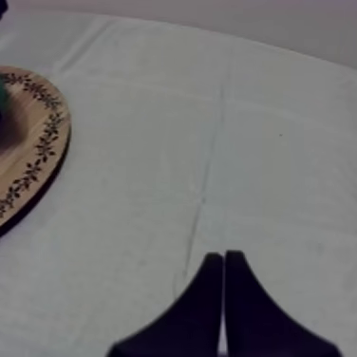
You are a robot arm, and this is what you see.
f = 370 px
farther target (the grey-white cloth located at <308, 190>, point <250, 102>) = Point <250, 102>
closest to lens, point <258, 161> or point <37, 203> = Point <37, 203>
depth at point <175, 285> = 0.279 metres
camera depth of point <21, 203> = 0.306 metres
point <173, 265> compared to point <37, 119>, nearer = Point <173, 265>
